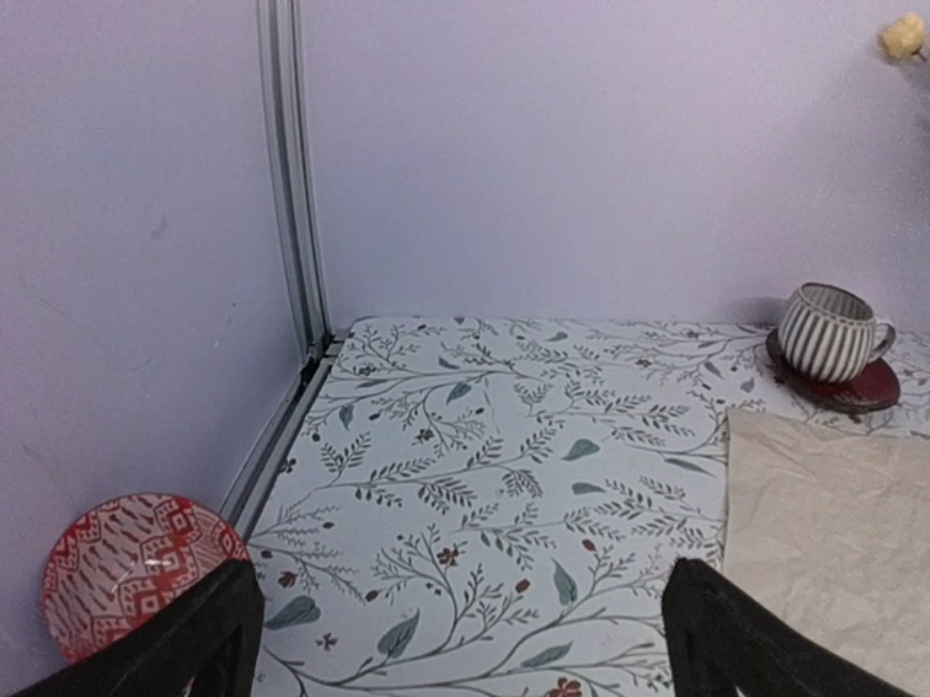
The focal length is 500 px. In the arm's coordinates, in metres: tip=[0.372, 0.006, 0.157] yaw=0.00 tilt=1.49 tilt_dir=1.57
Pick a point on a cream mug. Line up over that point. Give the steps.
Cream mug: at (829, 330)
Going straight down, the gripper lands: below the image
Gap right in the image ≈ 0.324 m
Gap up in the image ≈ 0.259 m
Image right, in the arm's axes = (cos(yaw), sin(yaw)) = (cos(0.00), sin(0.00)) = (1.000, 0.000)
Image up, in the arm's axes = (-sin(yaw), cos(yaw)) = (0.000, 1.000)
Move = gap right × image right + gap up × image up = 0.324 × (1.000, 0.000) + 0.259 × (0.000, 1.000) = (0.324, 0.259) m
New position = tip + move = (0.372, 0.006) + (0.324, 0.259) = (0.696, 0.265) m
Length of the move = √(0.324² + 0.259²) = 0.415 m
Lined up before moving (within 0.02 m)? 0.415 ≥ 0.02, so no
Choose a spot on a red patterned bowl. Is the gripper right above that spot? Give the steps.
Red patterned bowl: at (137, 551)
Going straight down, the gripper lands: below the image
Gap right in the image ≈ -0.192 m
Gap up in the image ≈ 0.082 m
Image right, in the arm's axes = (cos(yaw), sin(yaw)) = (cos(0.00), sin(0.00)) = (1.000, 0.000)
Image up, in the arm's axes = (-sin(yaw), cos(yaw)) = (0.000, 1.000)
Move = gap right × image right + gap up × image up = -0.192 × (1.000, 0.000) + 0.082 × (0.000, 1.000) = (-0.192, 0.082) m
New position = tip + move = (0.372, 0.006) + (-0.192, 0.082) = (0.180, 0.088) m
Length of the move = √((-0.192)² + 0.082²) = 0.209 m
Lined up (within 0.02 m)? 0.209 ≥ 0.02, so no
